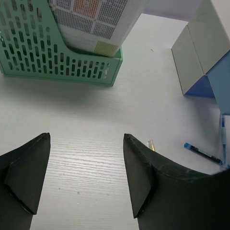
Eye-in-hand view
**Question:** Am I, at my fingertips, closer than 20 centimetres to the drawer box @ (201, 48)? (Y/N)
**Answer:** N

